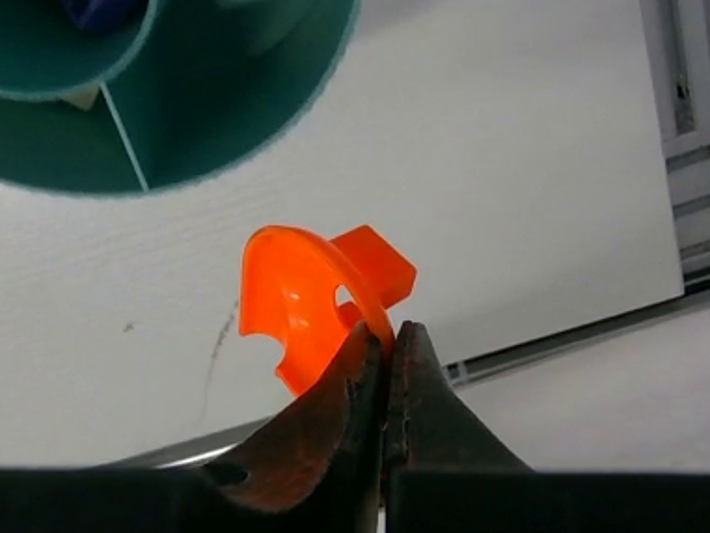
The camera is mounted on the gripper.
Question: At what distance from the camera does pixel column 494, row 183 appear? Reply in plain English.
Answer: Pixel column 494, row 183 sits 324 millimetres from the camera.

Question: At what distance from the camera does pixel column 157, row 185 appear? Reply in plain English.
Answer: Pixel column 157, row 185 sits 211 millimetres from the camera.

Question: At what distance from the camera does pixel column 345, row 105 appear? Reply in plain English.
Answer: Pixel column 345, row 105 sits 299 millimetres from the camera.

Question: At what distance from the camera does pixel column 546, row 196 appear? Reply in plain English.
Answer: Pixel column 546, row 196 sits 329 millimetres from the camera.

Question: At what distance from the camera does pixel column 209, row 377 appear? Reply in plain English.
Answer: Pixel column 209, row 377 sits 401 millimetres from the camera.

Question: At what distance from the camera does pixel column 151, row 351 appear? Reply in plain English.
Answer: Pixel column 151, row 351 sits 387 millimetres from the camera.

